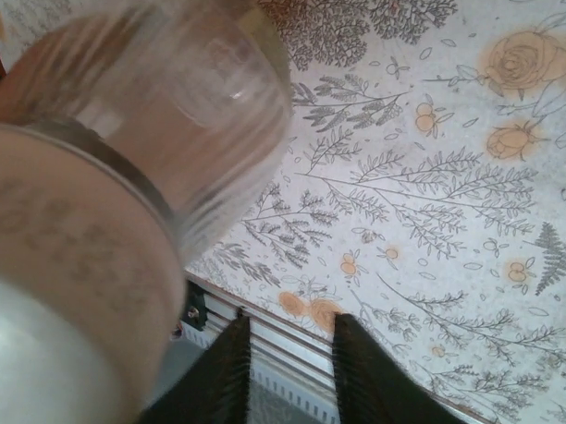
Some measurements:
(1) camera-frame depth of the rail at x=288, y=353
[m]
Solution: about 0.387 m
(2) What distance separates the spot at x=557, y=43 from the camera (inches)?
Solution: about 6.4 in
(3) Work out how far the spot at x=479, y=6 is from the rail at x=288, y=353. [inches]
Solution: about 13.5 in
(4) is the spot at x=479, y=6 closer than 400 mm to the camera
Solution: yep
